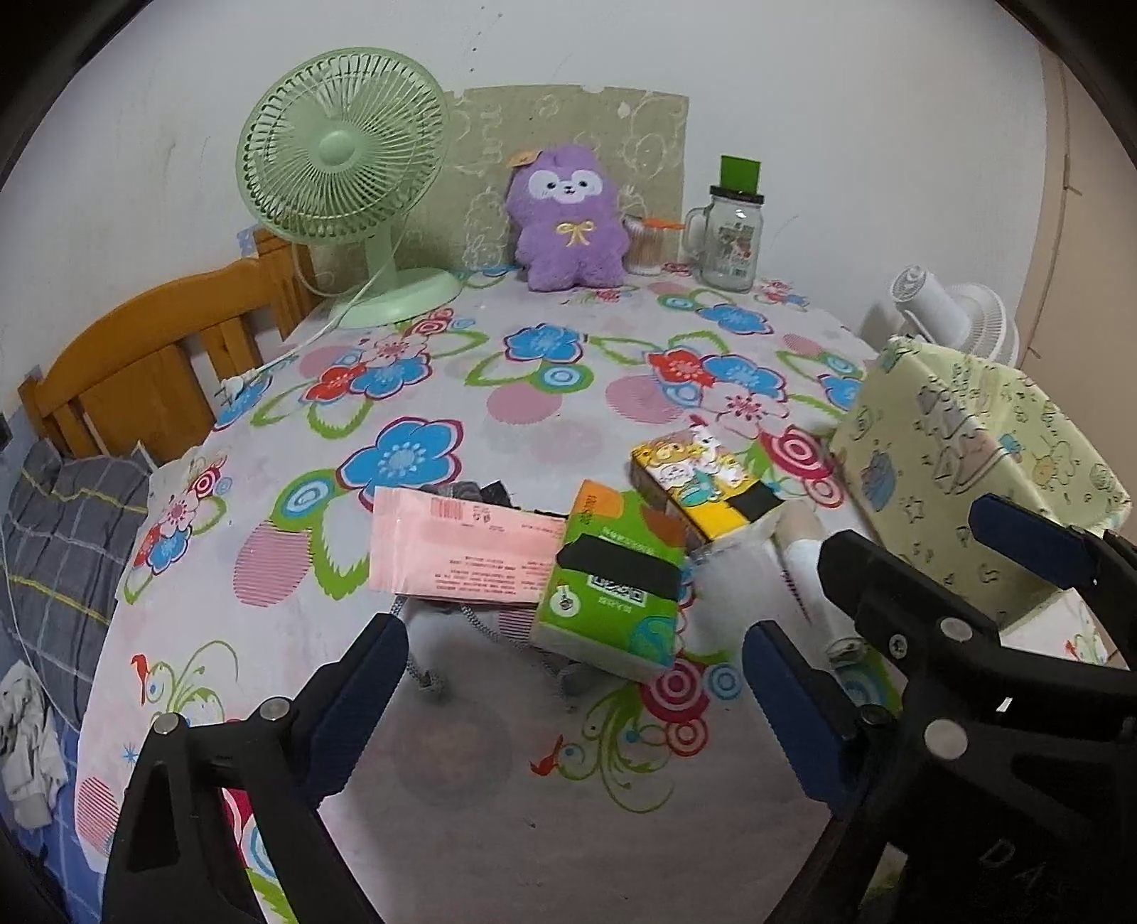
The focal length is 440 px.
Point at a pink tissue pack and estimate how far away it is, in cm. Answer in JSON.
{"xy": [432, 546], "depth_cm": 15.3}
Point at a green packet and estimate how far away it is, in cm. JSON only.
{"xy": [610, 604], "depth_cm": 15.2}
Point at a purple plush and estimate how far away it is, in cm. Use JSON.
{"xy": [562, 203], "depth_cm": 43.5}
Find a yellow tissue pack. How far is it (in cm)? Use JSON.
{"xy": [945, 428], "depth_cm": 14.8}
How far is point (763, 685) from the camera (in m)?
0.093
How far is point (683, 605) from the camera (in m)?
0.189
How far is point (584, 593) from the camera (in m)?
0.152
